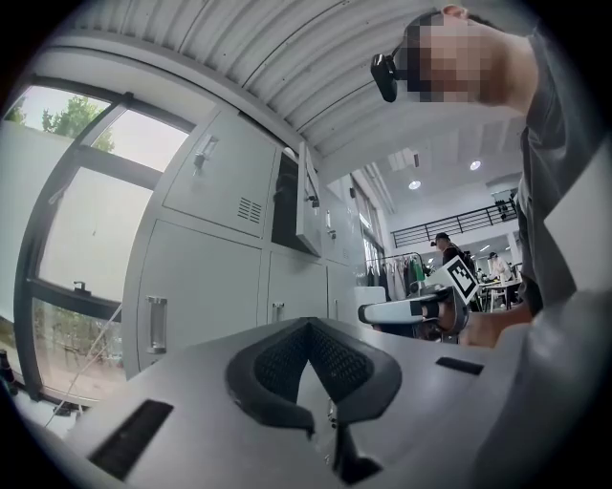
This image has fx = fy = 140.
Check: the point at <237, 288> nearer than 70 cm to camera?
yes
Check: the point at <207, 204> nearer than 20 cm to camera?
no
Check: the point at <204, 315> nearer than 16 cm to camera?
no
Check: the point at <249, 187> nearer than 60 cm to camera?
yes
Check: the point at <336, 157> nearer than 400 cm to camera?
yes
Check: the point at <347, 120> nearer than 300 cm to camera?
yes
